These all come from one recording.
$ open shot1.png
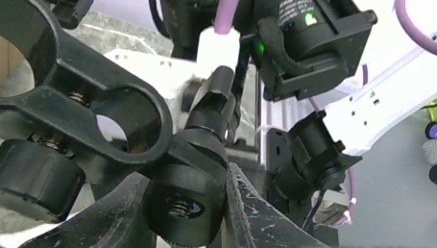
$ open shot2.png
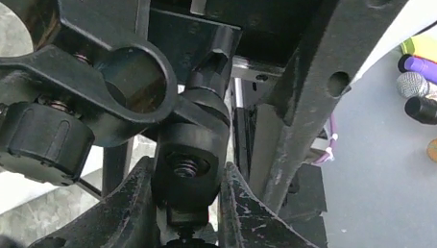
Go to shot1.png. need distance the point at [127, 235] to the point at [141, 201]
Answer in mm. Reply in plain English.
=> I get 21 millimetres.
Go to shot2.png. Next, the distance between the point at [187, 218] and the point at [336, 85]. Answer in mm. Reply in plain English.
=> Somewhere around 72 millimetres.
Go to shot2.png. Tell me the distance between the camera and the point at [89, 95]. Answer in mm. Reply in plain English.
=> Maybe 83 millimetres.
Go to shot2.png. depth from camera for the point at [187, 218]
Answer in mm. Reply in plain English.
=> Roughly 122 millimetres.
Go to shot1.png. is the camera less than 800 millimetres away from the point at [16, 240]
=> Yes.
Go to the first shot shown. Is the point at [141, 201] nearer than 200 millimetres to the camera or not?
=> Yes.
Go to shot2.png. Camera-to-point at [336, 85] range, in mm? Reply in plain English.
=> I'd estimate 150 millimetres.
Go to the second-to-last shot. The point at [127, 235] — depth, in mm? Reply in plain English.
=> Roughly 84 millimetres from the viewpoint.
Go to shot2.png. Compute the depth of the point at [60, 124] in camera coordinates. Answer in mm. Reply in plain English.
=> Its depth is about 79 millimetres.
